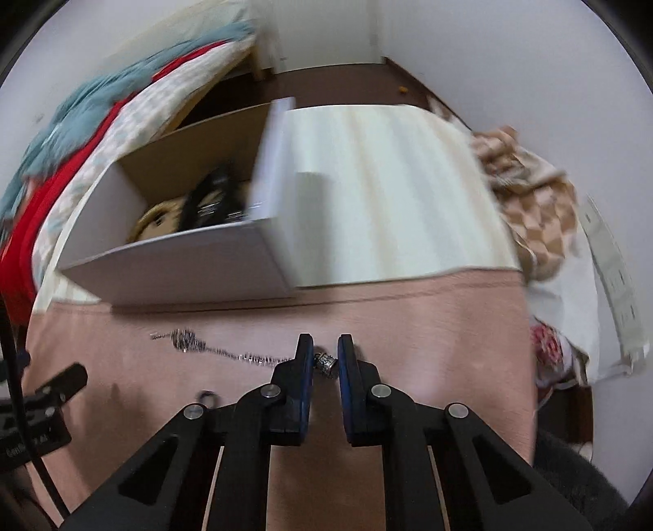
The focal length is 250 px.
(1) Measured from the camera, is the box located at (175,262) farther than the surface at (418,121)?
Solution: No.
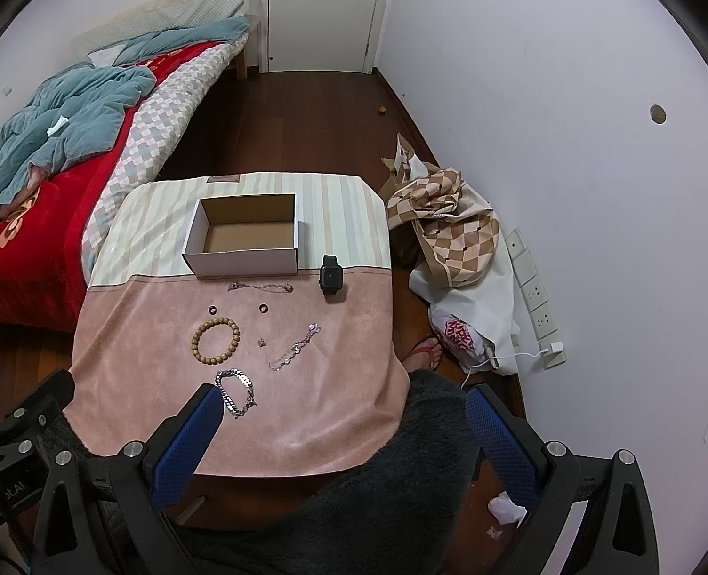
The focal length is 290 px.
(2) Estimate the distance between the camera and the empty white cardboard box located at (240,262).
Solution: 435 mm.
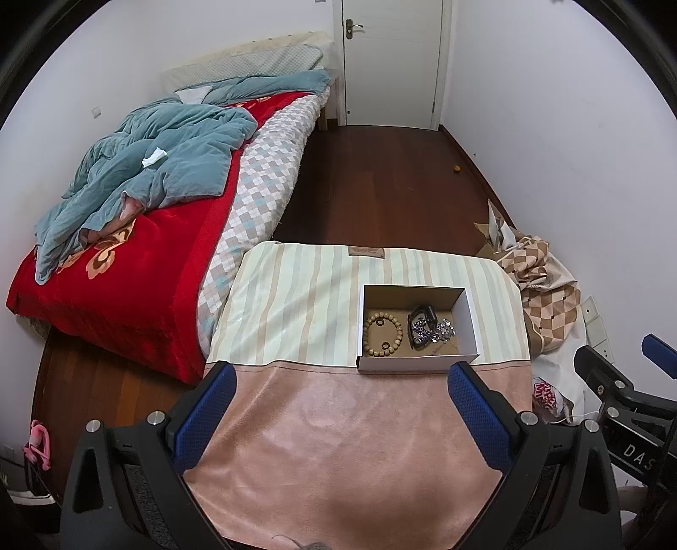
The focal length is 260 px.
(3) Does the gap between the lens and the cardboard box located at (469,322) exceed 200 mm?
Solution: Yes.
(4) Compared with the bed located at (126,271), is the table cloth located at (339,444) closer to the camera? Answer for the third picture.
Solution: Yes.
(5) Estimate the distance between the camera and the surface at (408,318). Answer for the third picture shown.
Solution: 441 mm.
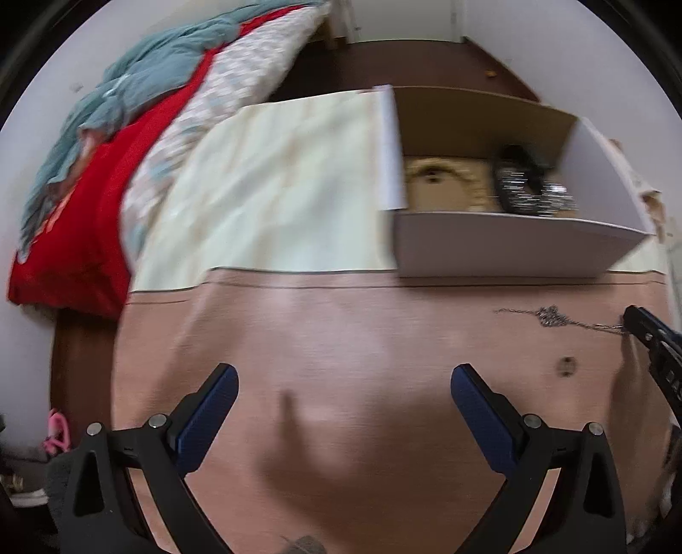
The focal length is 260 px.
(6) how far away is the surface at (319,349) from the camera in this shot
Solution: 160 mm.
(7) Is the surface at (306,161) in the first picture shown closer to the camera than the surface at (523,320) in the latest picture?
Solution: No.
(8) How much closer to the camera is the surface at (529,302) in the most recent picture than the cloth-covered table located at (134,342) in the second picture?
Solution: 233 mm.
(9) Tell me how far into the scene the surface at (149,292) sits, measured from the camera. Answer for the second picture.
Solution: 423 mm.
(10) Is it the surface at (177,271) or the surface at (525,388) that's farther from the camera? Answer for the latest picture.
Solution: The surface at (177,271).
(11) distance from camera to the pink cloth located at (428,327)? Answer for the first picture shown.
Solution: 134 mm.
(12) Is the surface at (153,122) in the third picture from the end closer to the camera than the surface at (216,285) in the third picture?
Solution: No.
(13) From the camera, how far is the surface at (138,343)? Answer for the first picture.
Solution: 146 mm.
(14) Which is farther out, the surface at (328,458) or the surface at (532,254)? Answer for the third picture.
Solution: The surface at (532,254).
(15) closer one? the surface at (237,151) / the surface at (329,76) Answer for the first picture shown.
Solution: The surface at (237,151).
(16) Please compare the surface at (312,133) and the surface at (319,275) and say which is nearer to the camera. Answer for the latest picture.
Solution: The surface at (319,275).
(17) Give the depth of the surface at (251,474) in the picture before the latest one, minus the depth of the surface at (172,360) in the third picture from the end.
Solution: -75 mm.
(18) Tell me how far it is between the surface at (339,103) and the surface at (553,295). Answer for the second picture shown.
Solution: 1724 mm.
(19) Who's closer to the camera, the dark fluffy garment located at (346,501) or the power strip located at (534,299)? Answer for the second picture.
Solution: The dark fluffy garment.
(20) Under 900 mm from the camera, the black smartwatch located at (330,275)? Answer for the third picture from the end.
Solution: Yes.
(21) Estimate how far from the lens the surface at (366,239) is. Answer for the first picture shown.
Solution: 166 mm.
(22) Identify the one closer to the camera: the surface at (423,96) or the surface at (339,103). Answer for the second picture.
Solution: The surface at (423,96).
